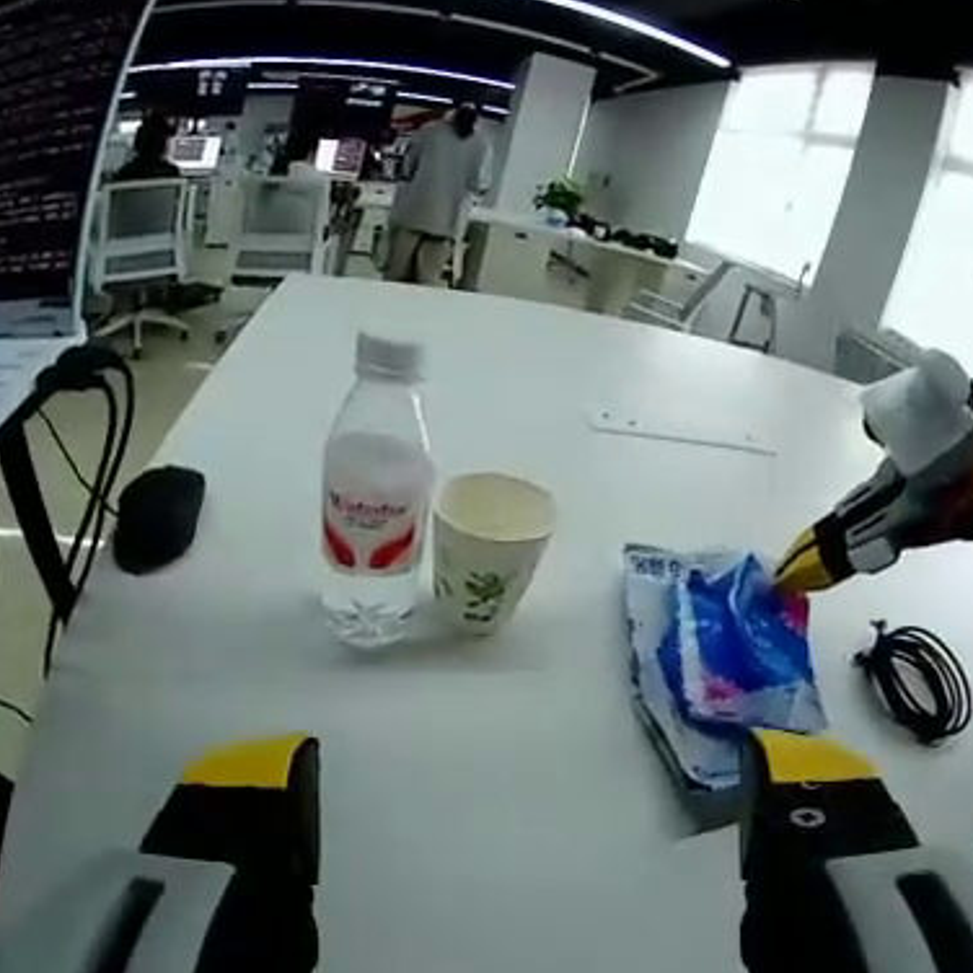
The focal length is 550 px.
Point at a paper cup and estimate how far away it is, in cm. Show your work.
Location: (495, 521)
Edge pixels: (495, 474), (495, 630)
Size in the image = 630 - 474 = 156 px
Real size ≈ 9.3 cm
Distance from the camera = focal length * real size / size in the image = 550 * 9.3 / 156 = 32.8 cm
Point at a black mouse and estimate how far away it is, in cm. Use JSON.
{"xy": [161, 503], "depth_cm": 31.1}
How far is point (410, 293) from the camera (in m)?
0.958
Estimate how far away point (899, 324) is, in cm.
244.7
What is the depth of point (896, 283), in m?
2.387
